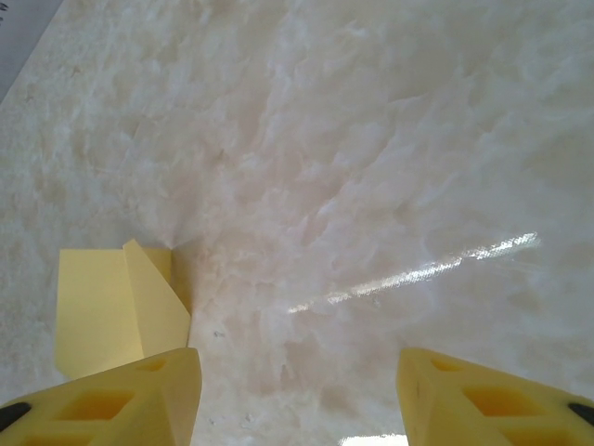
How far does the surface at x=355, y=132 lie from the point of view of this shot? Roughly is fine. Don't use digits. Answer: Twenty-four centimetres.
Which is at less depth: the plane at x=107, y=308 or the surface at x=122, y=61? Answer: The plane at x=107, y=308.
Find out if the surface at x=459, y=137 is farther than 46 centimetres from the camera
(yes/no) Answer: No.
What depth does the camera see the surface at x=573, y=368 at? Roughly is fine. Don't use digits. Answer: Seventeen centimetres.
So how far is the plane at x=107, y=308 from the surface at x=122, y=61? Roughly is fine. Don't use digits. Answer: Twenty-seven centimetres.
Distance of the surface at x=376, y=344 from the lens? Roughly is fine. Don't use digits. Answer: Twenty-three centimetres.
